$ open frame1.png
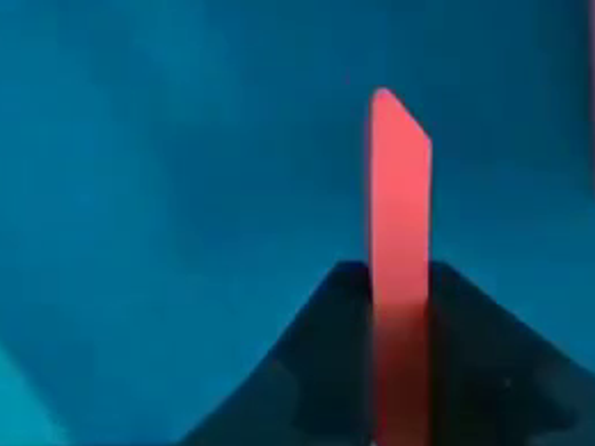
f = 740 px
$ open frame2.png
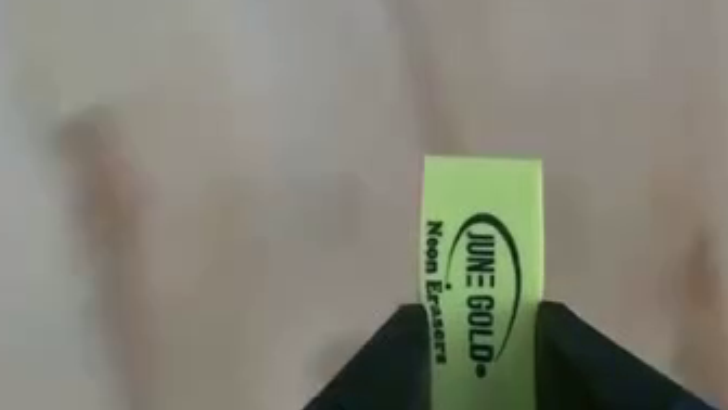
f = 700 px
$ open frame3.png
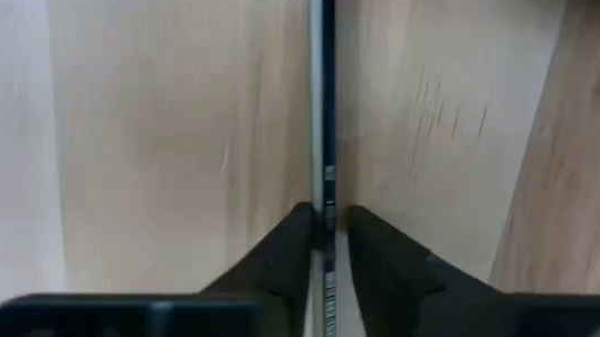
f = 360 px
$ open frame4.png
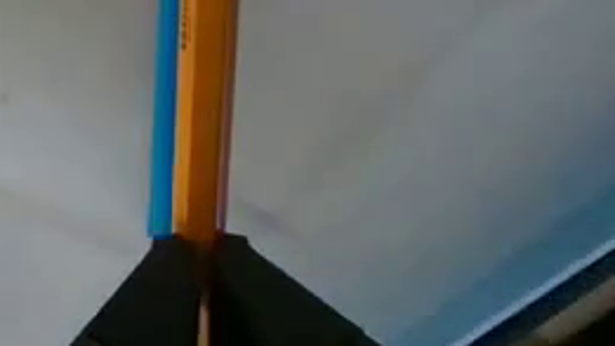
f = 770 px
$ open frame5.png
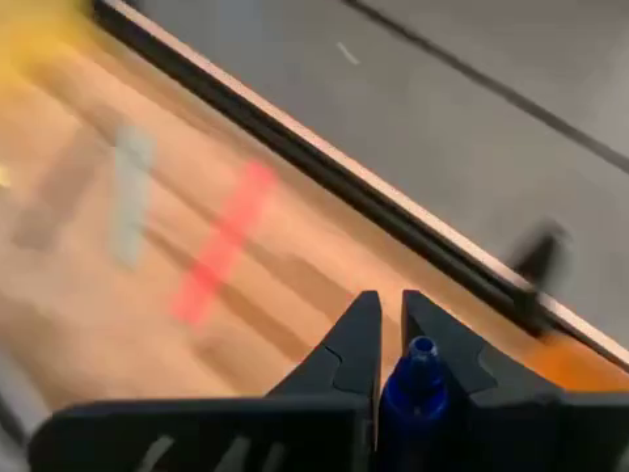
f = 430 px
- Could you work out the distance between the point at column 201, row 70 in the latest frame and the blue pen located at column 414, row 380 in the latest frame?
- 444 mm
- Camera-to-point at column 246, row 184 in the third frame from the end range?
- 94 mm
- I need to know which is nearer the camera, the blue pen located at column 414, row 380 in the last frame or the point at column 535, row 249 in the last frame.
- the blue pen located at column 414, row 380 in the last frame
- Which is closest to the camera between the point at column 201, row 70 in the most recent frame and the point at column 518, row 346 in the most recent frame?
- the point at column 518, row 346 in the most recent frame
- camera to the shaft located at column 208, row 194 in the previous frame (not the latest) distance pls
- 98 mm
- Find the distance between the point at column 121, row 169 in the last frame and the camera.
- 404 mm
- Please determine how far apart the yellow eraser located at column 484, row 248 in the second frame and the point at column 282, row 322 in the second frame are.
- 62 mm
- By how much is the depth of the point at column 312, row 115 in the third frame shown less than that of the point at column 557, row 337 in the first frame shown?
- 41 mm
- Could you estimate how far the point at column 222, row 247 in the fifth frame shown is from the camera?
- 371 mm
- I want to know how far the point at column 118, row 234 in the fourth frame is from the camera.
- 222 mm
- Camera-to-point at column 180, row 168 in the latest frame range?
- 407 mm
